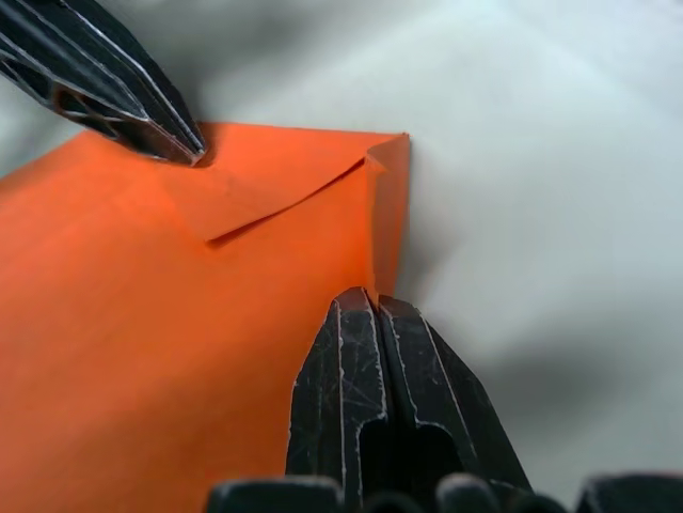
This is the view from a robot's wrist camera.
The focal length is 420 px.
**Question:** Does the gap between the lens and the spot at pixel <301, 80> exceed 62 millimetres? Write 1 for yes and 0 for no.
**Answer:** 1

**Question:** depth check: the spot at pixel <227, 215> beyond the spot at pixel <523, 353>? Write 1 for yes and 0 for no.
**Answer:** 1

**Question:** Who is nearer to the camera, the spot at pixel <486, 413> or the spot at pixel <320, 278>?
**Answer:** spot at pixel <486, 413>

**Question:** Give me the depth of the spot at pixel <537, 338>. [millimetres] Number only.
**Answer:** 99

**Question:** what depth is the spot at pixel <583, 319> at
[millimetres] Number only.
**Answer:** 99

